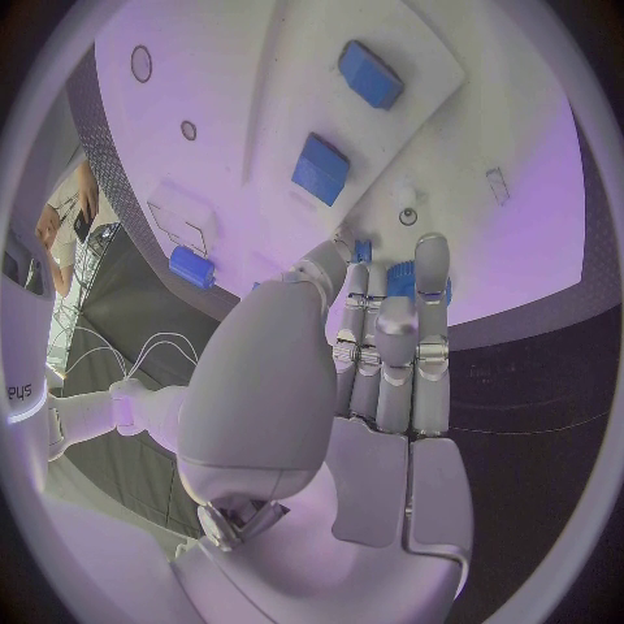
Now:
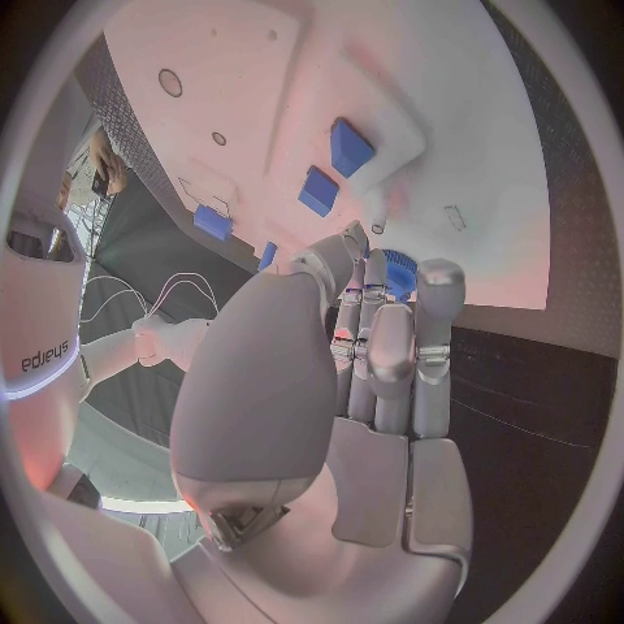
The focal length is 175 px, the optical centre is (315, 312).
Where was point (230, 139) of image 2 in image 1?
[202, 126]
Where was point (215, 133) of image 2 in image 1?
[184, 122]
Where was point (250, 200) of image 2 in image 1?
[229, 228]
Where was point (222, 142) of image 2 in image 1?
[193, 134]
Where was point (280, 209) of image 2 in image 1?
[266, 233]
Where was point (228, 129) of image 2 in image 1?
[199, 113]
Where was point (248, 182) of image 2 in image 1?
[226, 198]
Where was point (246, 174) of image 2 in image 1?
[223, 185]
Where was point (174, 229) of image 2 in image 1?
[161, 288]
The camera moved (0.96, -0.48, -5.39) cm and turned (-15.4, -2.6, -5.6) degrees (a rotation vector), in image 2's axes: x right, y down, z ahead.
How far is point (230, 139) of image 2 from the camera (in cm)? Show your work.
Match in image 1: (202, 126)
Lens distortion: too large to triangulate
Depth ≈ 9.9 cm
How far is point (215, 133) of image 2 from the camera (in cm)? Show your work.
Match in image 1: (184, 122)
Lens distortion: too large to triangulate
Depth ≈ 9.4 cm
